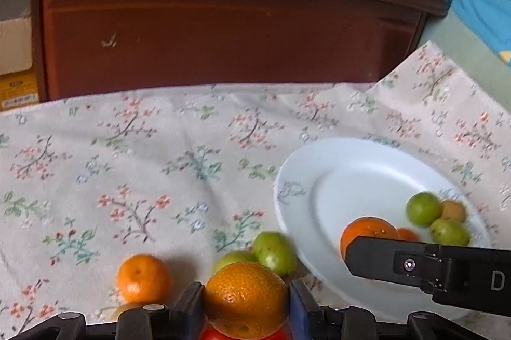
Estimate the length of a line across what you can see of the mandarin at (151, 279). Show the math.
Real size ≈ 3.4 cm
Edges: (115, 285), (172, 276)
Size in the image = √((172 − 115)² + (285 − 276)²) = 58 px
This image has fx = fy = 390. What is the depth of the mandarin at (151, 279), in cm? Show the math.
Depth = focal length × real size ÷ size in the image = 390 × 3.4 ÷ 58 = 22.9 cm
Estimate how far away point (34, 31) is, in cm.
29.2
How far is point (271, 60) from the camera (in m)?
0.406
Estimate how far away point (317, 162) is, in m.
0.343
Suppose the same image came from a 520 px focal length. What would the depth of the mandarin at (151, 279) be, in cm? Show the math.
Depth = focal length × real size ÷ size in the image = 520 × 3.4 ÷ 58 = 30.5 cm
